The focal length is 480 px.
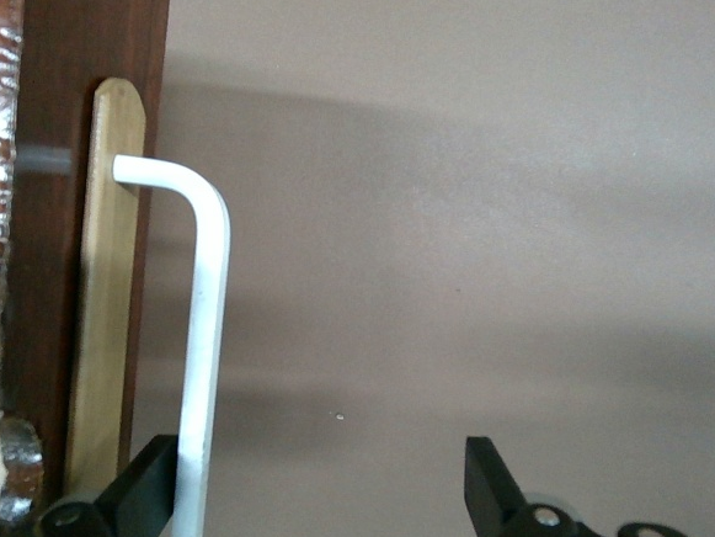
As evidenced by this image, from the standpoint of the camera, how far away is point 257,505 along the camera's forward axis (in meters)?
0.291

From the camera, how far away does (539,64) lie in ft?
0.959

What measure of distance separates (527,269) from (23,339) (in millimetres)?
262

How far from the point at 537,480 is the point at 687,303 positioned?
0.488ft

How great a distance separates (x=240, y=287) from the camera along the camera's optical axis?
28.6cm

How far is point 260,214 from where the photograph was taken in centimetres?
28.5

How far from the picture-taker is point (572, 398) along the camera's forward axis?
301 mm

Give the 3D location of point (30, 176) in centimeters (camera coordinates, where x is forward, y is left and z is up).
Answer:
(10.8, 7.5, 2.1)

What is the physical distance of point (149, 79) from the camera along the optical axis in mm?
165

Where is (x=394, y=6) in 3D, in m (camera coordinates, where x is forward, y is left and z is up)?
(0.285, -0.022, 0.155)

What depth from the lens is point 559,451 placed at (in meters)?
0.301

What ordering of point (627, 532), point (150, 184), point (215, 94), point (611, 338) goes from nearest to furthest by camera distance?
point (627, 532) → point (150, 184) → point (215, 94) → point (611, 338)

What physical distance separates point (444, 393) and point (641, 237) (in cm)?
15.8

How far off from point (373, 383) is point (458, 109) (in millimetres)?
175

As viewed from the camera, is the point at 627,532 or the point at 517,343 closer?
the point at 627,532

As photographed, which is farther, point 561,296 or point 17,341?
point 561,296

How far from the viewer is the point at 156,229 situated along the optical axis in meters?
0.282

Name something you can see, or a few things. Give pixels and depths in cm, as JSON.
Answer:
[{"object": "handle", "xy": [209, 338], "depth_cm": 13.2}]
